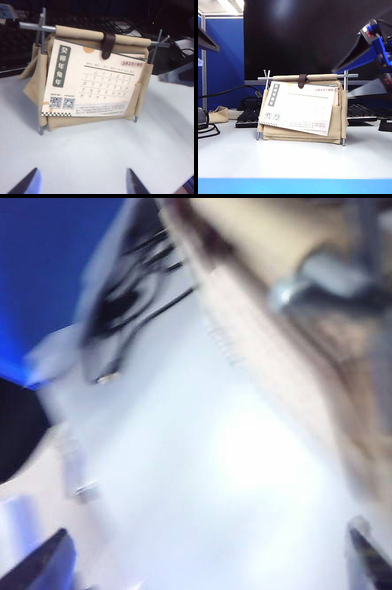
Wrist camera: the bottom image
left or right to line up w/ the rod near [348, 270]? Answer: Right
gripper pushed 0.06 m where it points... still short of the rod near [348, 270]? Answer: No
